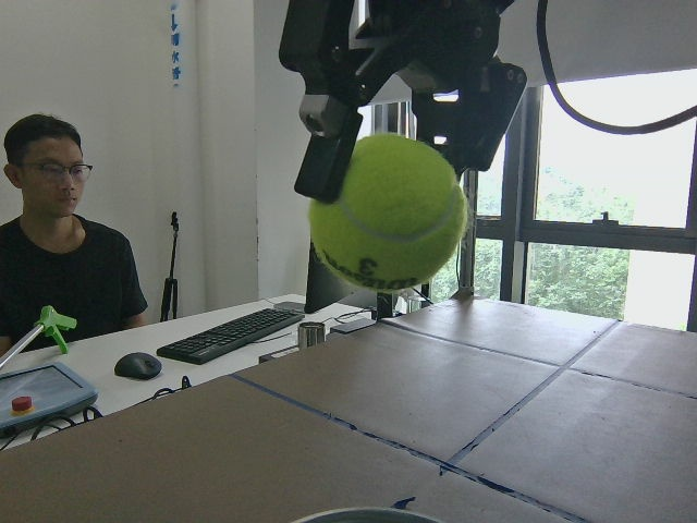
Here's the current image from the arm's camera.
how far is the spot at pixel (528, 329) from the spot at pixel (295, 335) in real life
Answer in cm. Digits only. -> 59.0
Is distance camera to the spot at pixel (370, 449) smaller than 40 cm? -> no
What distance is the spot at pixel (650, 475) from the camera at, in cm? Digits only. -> 54.3
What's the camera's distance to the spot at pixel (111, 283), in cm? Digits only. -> 147.9
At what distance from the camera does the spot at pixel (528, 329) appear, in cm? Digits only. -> 109.2
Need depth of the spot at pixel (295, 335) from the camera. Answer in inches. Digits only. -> 53.1
